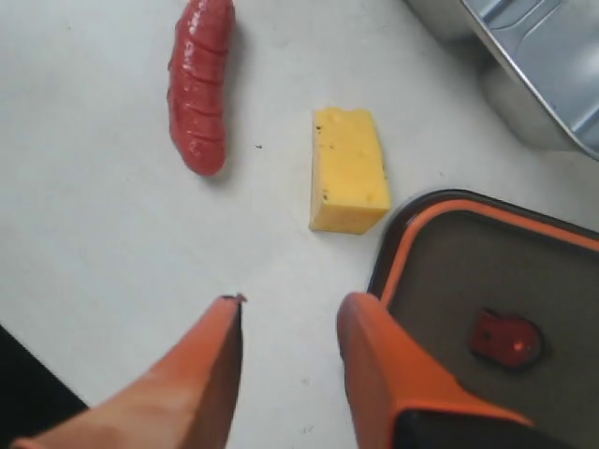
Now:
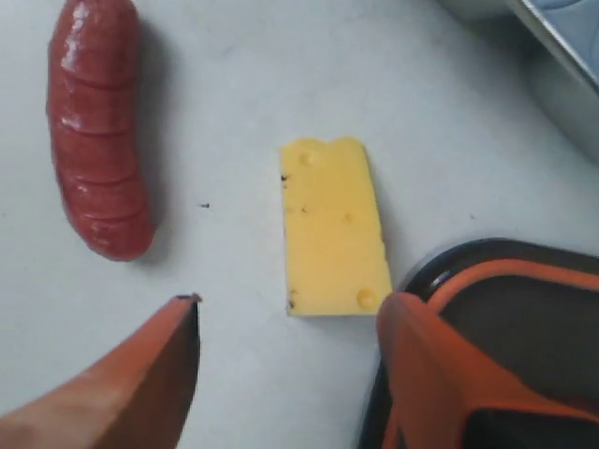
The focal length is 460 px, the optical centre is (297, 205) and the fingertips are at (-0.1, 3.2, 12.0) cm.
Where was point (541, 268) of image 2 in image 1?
[485, 208]
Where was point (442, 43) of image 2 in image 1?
[425, 55]
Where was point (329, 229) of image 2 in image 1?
[349, 159]
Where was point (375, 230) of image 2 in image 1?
[379, 163]
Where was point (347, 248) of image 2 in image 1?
[361, 170]
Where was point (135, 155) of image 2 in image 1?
[221, 101]
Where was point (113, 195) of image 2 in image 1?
[207, 122]
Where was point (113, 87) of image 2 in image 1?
[216, 52]
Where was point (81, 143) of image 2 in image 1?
[193, 83]
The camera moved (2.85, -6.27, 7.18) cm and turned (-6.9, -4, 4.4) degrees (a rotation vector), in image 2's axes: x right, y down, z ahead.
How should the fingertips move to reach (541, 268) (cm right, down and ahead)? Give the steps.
In image 1: (485, 208)
Lens distortion: small
With the camera's turn undone = (485, 208) rotated by (6.9, 4, -4.4) degrees = (523, 135)
Shift in y = 135 − 268 = -133 px
Pixels from centre = 135 − 205 = -70 px
Depth = (focal length × move down − pixels from centre × move ahead) ÷ shift = (460 × (-6.27) − (-70) × 7.18) ÷ (-133) = (-2884.2 − (-502.6)) ÷ (-133) = -2381.6 ÷ (-133) = 17.9 cm
Right of the camera = (x − centre x) × depth ÷ focal length = (541 − 297) × 17.9 ÷ 460 = 9.5 cm
Down from the camera = (y − centre y) × depth ÷ focal length = (268 − 205) × 17.9 ÷ 460 = 2.5 cm
Offset = (right, down, depth) − fingertips = (9.5, 2.5, 17.9) − (-0.1, 3.2, 12.0) = (9.6, -0.7, 5.9) cm
Would closing now pinch that exact spot? no
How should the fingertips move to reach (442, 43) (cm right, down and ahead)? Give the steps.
In image 1: (425, 55)
Lens distortion: small
With the camera's turn undone = (425, 55) rotated by (6.9, 4, -4.4) degrees = (453, -25)
Shift in y = -25 − 43 = -68 px
Pixels from centre = -25 − 205 = -230 px
Depth = (focal length × move down − pixels from centre × move ahead) ÷ shift = (460 × (-6.27) − (-230) × 7.18) ÷ (-68) = (-2884.2 − (-1651.4)) ÷ (-68) = -1232.8 ÷ (-68) = 18.1 cm
Right of the camera = (x − centre x) × depth ÷ focal length = (442 − 297) × 18.1 ÷ 460 = 5.7 cm
Down from the camera = (y − centre y) × depth ÷ focal length = (43 − 205) × 18.1 ÷ 460 = -6.4 cm
Offset = (right, down, depth) − fingertips = (5.7, -6.4, 18.1) − (-0.1, 3.2, 12.0) = (5.8, -9.6, 6.1) cm
Would closing now pinch that exact spot? no
